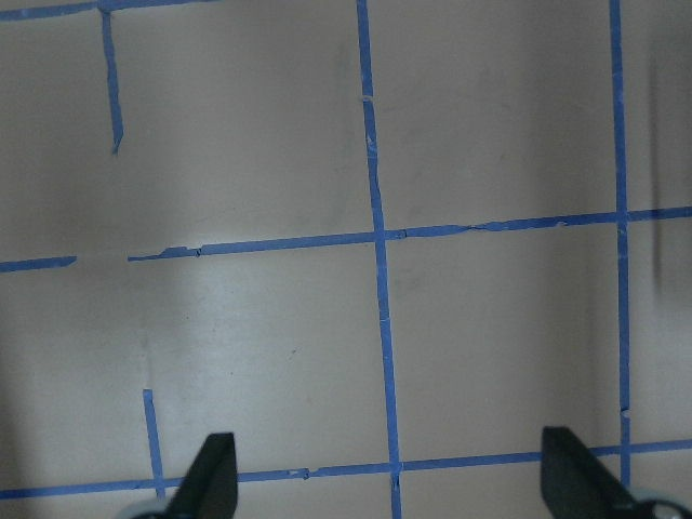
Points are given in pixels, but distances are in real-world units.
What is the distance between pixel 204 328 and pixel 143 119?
213 millimetres

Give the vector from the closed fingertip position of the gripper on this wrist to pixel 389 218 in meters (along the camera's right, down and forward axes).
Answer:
(0.026, -0.097, 0.332)

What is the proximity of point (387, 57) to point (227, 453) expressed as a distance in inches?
16.68

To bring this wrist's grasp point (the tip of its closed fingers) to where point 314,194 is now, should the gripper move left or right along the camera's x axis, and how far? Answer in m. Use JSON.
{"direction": "left", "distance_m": 0.048}

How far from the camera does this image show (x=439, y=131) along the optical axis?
483 millimetres

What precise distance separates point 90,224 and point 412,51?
356 mm

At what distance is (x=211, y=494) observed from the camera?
0.391 feet

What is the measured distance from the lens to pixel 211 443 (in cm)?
13.7

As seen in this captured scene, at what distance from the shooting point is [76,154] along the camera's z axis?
486mm

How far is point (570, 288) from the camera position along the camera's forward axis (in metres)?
0.499

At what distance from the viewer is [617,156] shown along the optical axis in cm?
48.4

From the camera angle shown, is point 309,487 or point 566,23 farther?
point 309,487

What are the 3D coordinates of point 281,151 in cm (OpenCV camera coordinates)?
(-6.8, -10.1, 48.5)

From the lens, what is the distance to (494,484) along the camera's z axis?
1.710 ft

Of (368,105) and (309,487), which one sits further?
(309,487)

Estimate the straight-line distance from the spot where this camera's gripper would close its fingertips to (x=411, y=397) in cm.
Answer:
36.5

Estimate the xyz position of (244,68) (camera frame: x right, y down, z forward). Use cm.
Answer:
(-10.2, -17.9, 47.7)

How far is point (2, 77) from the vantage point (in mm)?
479

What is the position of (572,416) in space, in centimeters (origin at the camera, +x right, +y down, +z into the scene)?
(22.7, 16.5, 51.3)

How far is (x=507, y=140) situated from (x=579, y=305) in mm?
180

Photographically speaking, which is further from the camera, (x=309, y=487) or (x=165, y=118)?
(x=309, y=487)

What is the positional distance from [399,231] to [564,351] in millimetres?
208

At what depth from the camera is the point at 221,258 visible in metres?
0.497

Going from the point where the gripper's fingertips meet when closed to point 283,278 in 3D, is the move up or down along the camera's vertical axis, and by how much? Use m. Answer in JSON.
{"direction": "up", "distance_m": 0.038}

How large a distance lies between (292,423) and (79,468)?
230 millimetres
